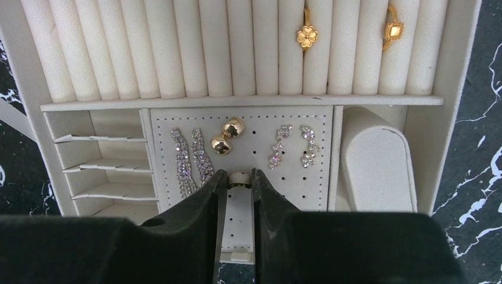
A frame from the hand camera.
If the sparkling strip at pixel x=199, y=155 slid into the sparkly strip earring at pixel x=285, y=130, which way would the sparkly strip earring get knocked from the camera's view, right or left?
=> right
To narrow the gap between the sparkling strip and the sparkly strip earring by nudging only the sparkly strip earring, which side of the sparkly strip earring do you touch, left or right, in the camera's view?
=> right
